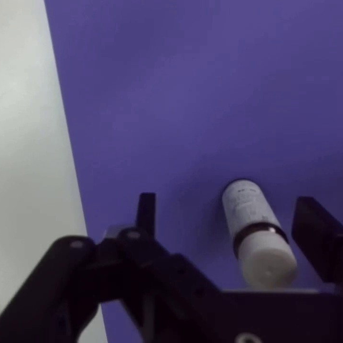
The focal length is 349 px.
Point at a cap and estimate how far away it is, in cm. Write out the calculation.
Pixel: (268, 265)
Opposite edges: (240, 266), (292, 253)
Size in pixels = sqrt((292 - 240)**2 + (266 - 253)**2) = 54 px
True size ~ 2.0 cm
Distance = focal length * true size / size in pixels = 349 * 2.0 / 54 = 12.9 cm
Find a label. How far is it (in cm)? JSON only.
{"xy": [249, 208], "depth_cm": 16.7}
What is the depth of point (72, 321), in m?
0.10
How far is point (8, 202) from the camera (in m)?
0.23
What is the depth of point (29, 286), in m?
0.09
